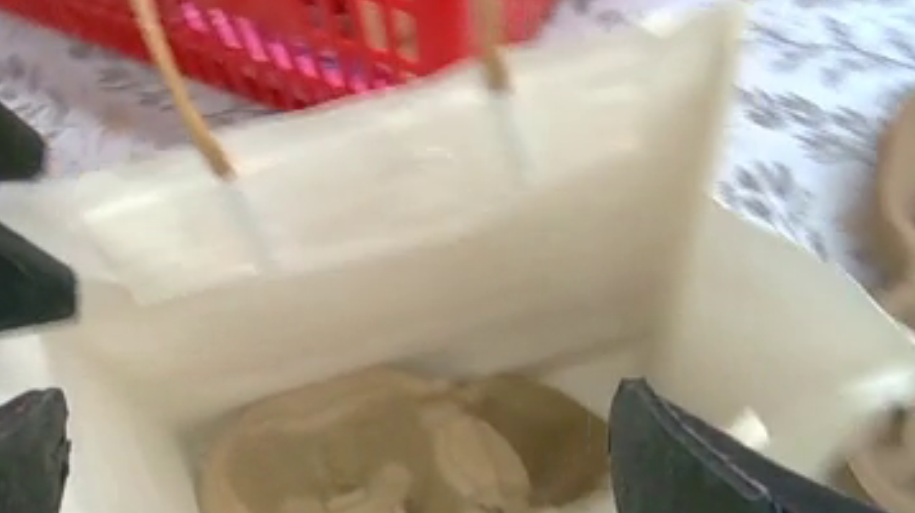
Question: Would the hand remain short of the bag @ (x=461, y=228) following a 2 inches forward move along its axis? (Y/N)
Answer: Y

Question: Which side of the fingers is the bag @ (x=461, y=228) on, and how far over?
Answer: The left/right gap between the gripper fingers and the bag @ (x=461, y=228) measures 1.4 inches to the right.

